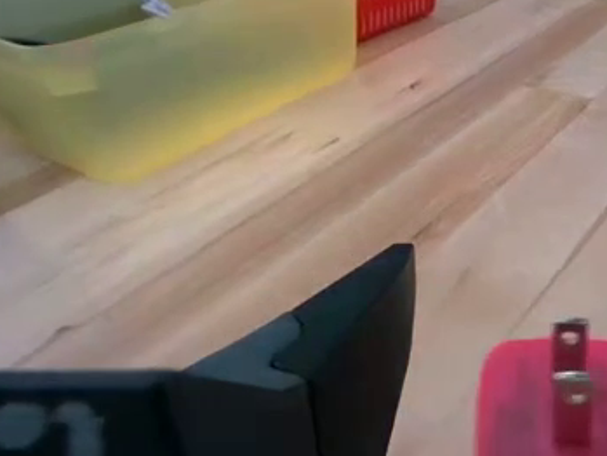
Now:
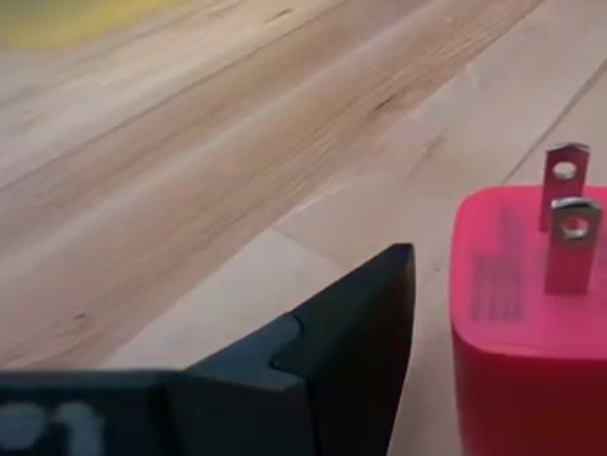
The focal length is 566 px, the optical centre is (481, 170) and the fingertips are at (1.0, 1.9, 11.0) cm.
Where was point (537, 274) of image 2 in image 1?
[547, 423]
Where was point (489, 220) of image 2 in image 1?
[509, 372]
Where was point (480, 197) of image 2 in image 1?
[502, 350]
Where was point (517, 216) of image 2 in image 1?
[532, 368]
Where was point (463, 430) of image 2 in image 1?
out of view
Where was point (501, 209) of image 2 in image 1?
[519, 362]
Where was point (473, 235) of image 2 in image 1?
[495, 387]
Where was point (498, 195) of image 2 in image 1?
[517, 349]
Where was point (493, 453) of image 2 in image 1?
out of view
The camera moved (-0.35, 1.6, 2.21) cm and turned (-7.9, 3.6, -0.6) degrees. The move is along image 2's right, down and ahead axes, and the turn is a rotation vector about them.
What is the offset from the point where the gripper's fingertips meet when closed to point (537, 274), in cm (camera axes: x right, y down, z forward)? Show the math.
Match in image 1: (547, 423)
Lens distortion: small
Corrected for the turn = (547, 423) rotated by (7.9, -3.6, 0.6) degrees = (507, 334)
Disparity in y = 334 - 274 = 60 px
Pixels from centre = 334 - 170 = 164 px
Depth = (focal length * move down - pixels from centre * move ahead) / disparity = (566 * 1.6 - 164 * 2.21) / 60 = (905.6 - 362.44) / 60 = 543.16 / 60 = 9.1 cm
Right of the camera = (x - centre x) * depth / focal length = (537 - 481) * 9.1 / 566 = 0.9 cm
Down from the camera = (y - centre y) * depth / focal length = (274 - 170) * 9.1 / 566 = 1.7 cm
From the fingertips = (right, down, depth) - fingertips = (0.9, 1.7, 9.1) - (1.0, 1.9, 11.0) = (-0.1, -0.2, -1.9) cm
If I closed now, would that point be between the fingertips? yes
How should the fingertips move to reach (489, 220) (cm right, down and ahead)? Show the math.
Match in image 1: (509, 372)
Lens distortion: small
Corrected for the turn = (509, 372) rotated by (7.9, -3.6, 0.6) degrees = (471, 288)
Disparity in y = 288 - 220 = 68 px
Pixels from centre = 288 - 170 = 118 px
Depth = (focal length * move down - pixels from centre * move ahead) / disparity = (566 * 1.6 - 118 * 2.21) / 68 = (905.6 - 260.78) / 68 = 644.82 / 68 = 9.5 cm
Right of the camera = (x - centre x) * depth / focal length = (489 - 481) * 9.5 / 566 = 0.1 cm
Down from the camera = (y - centre y) * depth / focal length = (220 - 170) * 9.5 / 566 = 0.8 cm
From the fingertips = (right, down, depth) - fingertips = (0.1, 0.8, 9.5) - (1.0, 1.9, 11.0) = (-0.9, -1.1, -1.5) cm
If I closed now, would that point be between the fingertips? maybe
